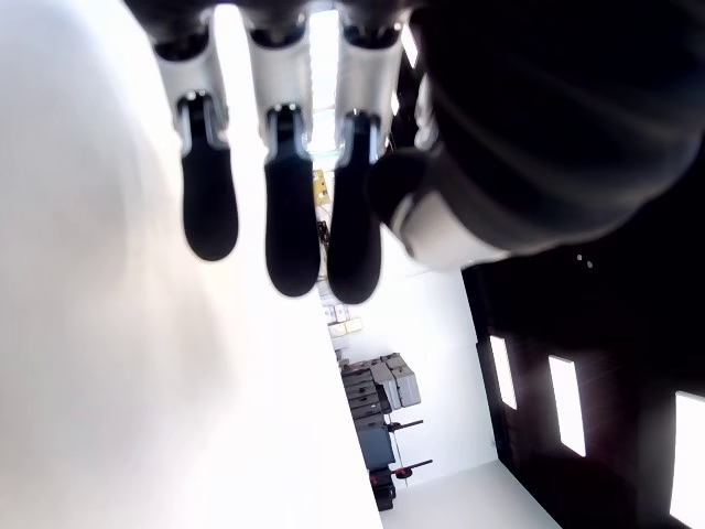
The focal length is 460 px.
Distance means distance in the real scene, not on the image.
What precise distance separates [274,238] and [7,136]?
69mm

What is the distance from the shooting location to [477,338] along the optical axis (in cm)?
342.0

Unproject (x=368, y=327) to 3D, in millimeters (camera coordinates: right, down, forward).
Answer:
(132, 441, 3333)

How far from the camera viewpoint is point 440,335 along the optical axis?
3.390m

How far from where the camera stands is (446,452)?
11.194ft

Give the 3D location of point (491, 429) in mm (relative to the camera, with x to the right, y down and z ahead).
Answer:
(1155, 1325, 3452)

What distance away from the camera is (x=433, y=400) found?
11.102 feet

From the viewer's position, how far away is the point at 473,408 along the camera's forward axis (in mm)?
3421

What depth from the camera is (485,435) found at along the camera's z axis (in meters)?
3.438

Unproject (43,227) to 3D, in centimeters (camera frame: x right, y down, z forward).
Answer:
(-5.2, -0.7, 6.4)

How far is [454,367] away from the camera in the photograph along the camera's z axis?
11.146 ft

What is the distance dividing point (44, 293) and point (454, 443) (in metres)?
3.744

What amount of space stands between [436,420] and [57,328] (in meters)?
3.607

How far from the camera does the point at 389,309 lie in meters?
3.350

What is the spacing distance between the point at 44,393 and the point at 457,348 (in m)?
3.508

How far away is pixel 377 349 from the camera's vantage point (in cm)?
334.0
